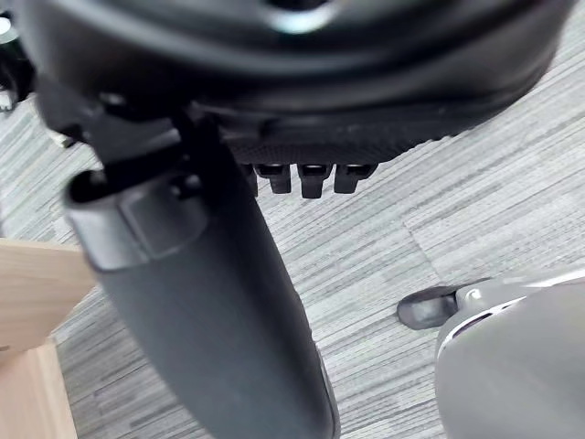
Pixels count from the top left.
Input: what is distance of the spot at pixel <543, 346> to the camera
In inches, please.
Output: around 7.2 in
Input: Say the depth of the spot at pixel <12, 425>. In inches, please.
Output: around 25.5 in
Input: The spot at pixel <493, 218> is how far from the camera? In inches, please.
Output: around 20.4 in
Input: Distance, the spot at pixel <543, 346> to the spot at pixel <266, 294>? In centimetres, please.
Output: around 22.0 cm
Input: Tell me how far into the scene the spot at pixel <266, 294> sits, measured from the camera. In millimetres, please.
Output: around 65 mm
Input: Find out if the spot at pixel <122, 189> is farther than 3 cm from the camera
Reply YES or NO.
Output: YES
